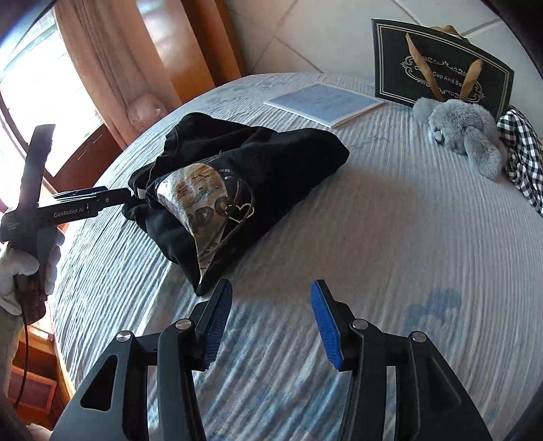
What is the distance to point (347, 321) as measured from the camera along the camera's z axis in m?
0.079

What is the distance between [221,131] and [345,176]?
169 mm

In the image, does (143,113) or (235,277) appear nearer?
(235,277)

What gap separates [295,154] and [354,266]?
11.5 cm

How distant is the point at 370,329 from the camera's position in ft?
0.229

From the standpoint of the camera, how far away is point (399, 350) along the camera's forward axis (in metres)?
0.061

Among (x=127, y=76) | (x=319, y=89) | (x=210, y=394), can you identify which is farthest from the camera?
(x=127, y=76)

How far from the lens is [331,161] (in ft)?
0.667

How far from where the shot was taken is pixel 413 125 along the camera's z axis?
254mm

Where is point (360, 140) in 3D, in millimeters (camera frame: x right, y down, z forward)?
(125, -121, 250)

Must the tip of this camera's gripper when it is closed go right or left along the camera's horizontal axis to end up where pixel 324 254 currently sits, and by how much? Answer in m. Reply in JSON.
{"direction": "right", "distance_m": 0.044}

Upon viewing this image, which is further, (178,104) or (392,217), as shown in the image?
(178,104)

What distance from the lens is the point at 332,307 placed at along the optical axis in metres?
0.088

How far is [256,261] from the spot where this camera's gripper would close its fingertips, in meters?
0.055

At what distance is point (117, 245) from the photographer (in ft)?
0.801

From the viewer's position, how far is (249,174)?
17.4 centimetres

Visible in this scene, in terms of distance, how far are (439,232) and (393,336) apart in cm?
14.7

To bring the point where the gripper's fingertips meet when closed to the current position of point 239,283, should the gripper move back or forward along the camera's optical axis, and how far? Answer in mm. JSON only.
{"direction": "forward", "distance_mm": 44}

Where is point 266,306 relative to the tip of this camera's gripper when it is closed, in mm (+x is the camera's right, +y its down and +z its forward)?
(-4, 25, 27)

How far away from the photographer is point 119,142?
1.149 meters

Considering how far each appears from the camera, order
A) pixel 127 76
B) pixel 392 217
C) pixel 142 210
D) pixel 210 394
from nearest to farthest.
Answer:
pixel 210 394 < pixel 392 217 < pixel 142 210 < pixel 127 76

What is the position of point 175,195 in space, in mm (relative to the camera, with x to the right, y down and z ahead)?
(-85, -29, 173)

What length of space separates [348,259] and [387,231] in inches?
1.93

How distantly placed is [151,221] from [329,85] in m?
0.457

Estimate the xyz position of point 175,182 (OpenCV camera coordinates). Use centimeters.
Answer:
(-8.9, -4.4, 18.1)

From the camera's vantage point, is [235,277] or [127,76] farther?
[127,76]
